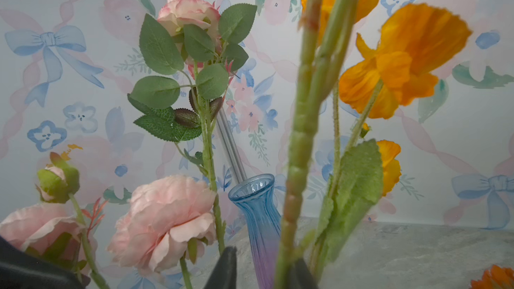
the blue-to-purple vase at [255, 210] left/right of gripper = left
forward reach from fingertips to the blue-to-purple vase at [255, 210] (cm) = 28
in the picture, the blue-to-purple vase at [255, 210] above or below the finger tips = above
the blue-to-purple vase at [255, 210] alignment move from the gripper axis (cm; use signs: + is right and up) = -2, -26
